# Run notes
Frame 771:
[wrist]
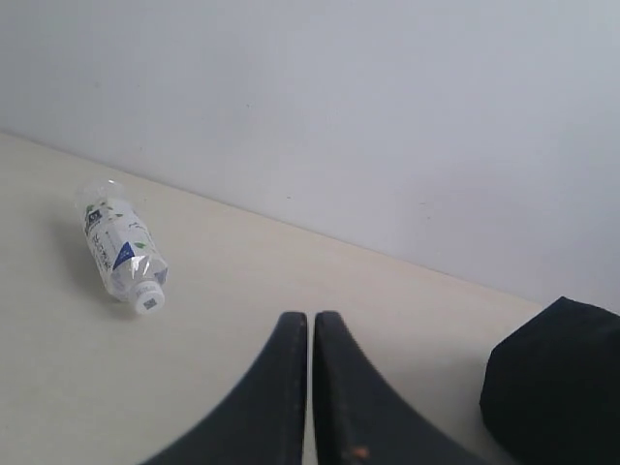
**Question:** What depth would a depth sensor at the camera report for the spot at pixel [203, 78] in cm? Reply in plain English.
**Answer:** The distance from the camera to the spot at pixel [203, 78] comes out to 69.7 cm.

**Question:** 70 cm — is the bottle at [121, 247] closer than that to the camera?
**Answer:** Yes

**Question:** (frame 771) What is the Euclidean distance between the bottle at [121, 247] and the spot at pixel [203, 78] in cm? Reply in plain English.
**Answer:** The Euclidean distance from the bottle at [121, 247] to the spot at pixel [203, 78] measures 30.8 cm.

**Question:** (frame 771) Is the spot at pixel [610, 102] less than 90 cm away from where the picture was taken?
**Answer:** Yes

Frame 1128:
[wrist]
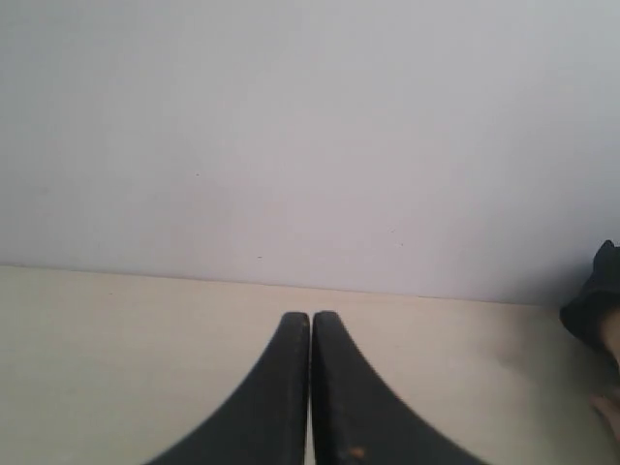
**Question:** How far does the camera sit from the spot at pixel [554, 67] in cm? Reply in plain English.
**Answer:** The depth of the spot at pixel [554, 67] is 60.1 cm.

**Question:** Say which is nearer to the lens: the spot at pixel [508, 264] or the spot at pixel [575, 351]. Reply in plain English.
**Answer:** Between the spot at pixel [508, 264] and the spot at pixel [575, 351], the one more in the foreground is the spot at pixel [575, 351].

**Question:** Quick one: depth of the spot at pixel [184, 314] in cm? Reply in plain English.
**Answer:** Seen from the camera, the spot at pixel [184, 314] lies at a depth of 63.7 cm.

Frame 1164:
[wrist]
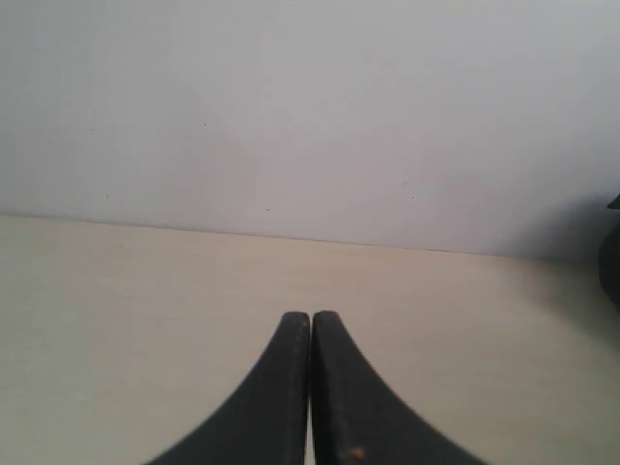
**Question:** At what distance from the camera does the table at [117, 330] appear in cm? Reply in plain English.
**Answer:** The table at [117, 330] lies at roughly 49.6 cm from the camera.

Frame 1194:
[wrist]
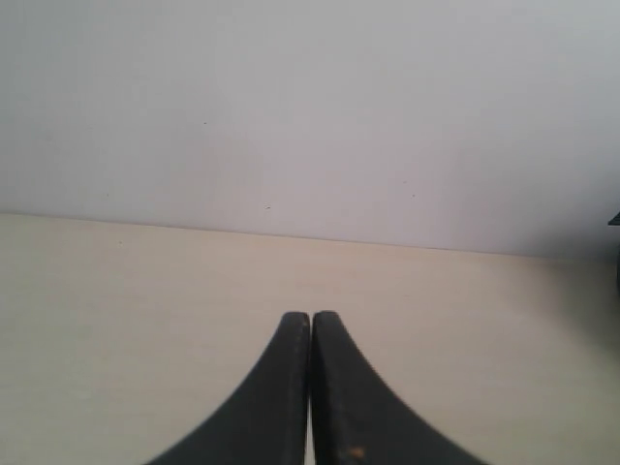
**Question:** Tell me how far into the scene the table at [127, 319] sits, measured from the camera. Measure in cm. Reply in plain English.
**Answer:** The range from the camera to the table at [127, 319] is 51.4 cm.

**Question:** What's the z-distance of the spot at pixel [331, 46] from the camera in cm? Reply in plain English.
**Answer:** Along the camera's viewing axis, the spot at pixel [331, 46] is 61.4 cm out.

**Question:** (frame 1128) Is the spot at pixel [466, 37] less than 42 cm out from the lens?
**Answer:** No

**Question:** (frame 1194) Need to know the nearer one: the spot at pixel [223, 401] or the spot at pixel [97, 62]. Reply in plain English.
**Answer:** Between the spot at pixel [223, 401] and the spot at pixel [97, 62], the lens is nearest to the spot at pixel [223, 401].

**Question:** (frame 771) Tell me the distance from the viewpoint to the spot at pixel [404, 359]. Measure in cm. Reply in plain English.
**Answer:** From the lens, the spot at pixel [404, 359] is about 54.4 cm away.

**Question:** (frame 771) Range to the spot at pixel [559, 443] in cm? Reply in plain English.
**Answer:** The camera is separated from the spot at pixel [559, 443] by 39.2 cm.

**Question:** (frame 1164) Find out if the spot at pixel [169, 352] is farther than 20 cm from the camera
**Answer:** Yes

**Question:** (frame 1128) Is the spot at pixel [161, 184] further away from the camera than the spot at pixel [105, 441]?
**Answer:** Yes

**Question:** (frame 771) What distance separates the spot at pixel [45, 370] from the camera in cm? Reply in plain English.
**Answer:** The picture puts the spot at pixel [45, 370] at a depth of 41.1 cm.

